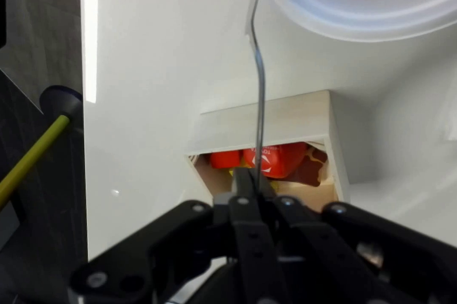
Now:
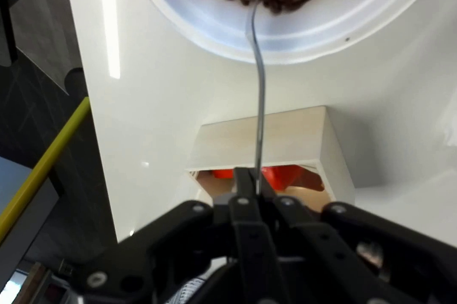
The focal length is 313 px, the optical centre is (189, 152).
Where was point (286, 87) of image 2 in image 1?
[291, 69]
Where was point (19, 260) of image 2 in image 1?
out of view
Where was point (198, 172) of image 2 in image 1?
[198, 156]
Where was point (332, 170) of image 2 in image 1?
[336, 153]
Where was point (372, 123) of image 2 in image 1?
[372, 110]
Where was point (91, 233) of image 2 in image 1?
[52, 265]
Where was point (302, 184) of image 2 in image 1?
[299, 180]
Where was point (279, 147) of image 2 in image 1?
[285, 126]
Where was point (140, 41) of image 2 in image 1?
[147, 16]
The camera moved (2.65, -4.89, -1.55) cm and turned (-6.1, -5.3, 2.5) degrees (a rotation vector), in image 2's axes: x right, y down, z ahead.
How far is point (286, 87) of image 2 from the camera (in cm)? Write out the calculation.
Same point in image 1: (291, 69)
Lens distortion: small
Corrected for the turn = (291, 69) rotated by (6.1, 5.3, -2.5) degrees = (324, 23)
Disparity in y = 23 - 87 = -64 px
Pixels from centre = 23 - 152 = -129 px
Depth = (focal length * move down - pixels from centre * move ahead) / disparity = (313 * (-4.89) - (-129) * (-1.55)) / (-64) = (-1530.57 - 199.95) / (-64) = -1730.52 / (-64) = 27.0 cm
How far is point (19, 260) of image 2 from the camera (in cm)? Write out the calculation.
Same point in image 1: out of view, so can't triangulate
Estimated depth: about 314.4 cm
